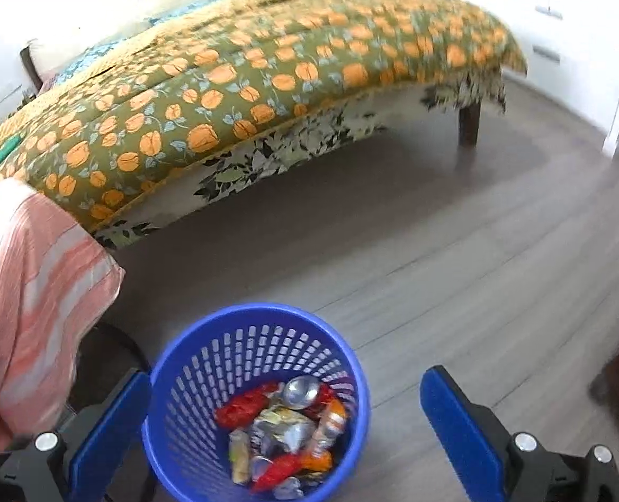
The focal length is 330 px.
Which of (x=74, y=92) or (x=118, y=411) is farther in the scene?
(x=74, y=92)

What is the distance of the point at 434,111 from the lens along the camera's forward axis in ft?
2.57

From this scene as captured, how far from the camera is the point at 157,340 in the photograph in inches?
26.49

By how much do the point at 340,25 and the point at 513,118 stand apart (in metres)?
0.95

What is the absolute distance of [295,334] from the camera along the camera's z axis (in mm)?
402

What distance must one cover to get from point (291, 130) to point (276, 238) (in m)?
0.28

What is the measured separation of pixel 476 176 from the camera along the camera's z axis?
0.87 m

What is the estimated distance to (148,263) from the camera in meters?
0.84

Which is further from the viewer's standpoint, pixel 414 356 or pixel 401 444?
pixel 414 356

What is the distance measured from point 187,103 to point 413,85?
45.7 centimetres

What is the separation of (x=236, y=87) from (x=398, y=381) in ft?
1.95

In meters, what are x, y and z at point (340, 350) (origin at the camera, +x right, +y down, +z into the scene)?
(0.034, 0.104, 0.333)

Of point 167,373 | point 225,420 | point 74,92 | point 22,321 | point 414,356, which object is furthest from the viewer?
point 74,92

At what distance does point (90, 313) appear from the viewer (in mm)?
452

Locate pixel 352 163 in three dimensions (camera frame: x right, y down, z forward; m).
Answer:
(0.135, -0.270, 0.978)

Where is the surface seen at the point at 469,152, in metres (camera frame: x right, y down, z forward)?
(0.527, -0.332, 0.949)

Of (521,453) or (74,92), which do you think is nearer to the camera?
(521,453)

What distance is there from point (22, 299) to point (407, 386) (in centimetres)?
60.0

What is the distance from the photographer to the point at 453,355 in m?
0.55

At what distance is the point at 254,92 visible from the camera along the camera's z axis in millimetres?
509

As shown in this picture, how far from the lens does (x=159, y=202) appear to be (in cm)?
64.0

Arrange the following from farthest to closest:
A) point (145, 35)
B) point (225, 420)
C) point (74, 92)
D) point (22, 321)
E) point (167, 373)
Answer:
1. point (145, 35)
2. point (74, 92)
3. point (225, 420)
4. point (167, 373)
5. point (22, 321)

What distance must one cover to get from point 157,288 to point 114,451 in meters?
0.78
